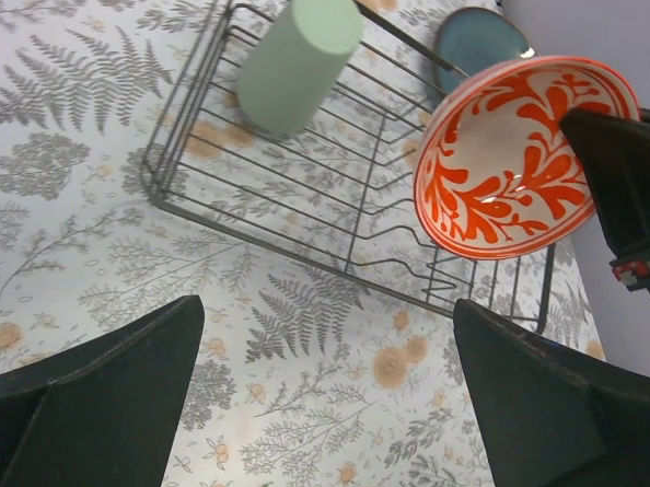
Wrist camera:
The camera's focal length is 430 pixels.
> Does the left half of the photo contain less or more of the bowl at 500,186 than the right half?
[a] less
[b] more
[a] less
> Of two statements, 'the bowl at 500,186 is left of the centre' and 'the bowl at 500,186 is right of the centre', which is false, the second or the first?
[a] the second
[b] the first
[b] the first
